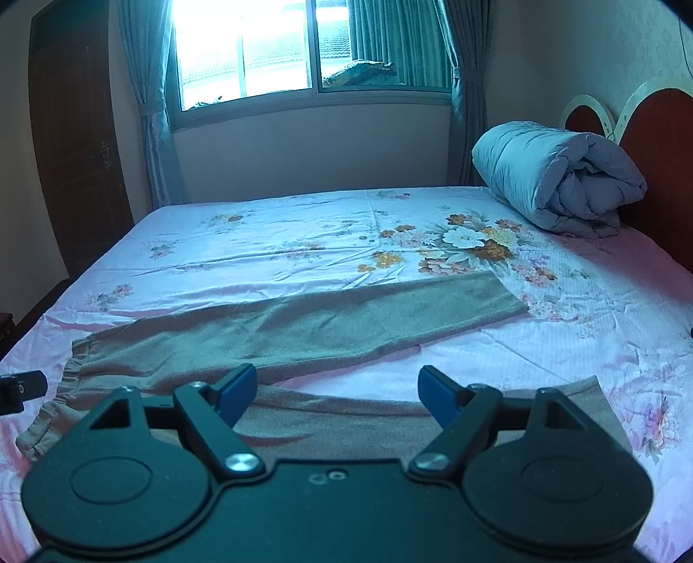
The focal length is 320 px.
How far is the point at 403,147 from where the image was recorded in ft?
5.27

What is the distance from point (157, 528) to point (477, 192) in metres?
1.39

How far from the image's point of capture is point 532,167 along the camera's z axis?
74.2 cm

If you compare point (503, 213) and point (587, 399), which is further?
point (503, 213)

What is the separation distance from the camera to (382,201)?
3.675 feet

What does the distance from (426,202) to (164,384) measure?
994mm

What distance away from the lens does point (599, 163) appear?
2.161 ft

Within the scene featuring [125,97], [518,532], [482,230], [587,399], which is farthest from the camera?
[125,97]

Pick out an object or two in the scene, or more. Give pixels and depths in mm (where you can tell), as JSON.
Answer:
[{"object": "rolled grey duvet", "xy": [558, 177], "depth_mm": 694}, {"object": "cuff", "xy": [497, 298], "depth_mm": 556}, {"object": "red headboard", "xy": [658, 143]}]

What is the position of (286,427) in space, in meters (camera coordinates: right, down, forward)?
(-0.062, 0.158, 0.355)

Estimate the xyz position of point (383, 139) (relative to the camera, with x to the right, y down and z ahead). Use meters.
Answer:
(0.242, -0.823, 1.580)

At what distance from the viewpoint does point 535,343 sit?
45.0cm

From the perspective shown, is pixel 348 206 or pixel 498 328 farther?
pixel 348 206

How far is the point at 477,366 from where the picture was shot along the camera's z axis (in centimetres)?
42.7

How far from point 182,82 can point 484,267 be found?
1.89m

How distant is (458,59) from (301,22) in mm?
892

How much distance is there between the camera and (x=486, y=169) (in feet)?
3.54

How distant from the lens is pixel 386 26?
89.55 inches
